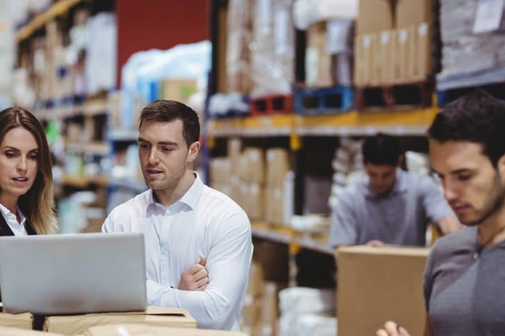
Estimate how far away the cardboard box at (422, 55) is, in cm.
516.4
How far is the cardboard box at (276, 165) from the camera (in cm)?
697.3
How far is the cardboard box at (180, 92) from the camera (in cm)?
903.1
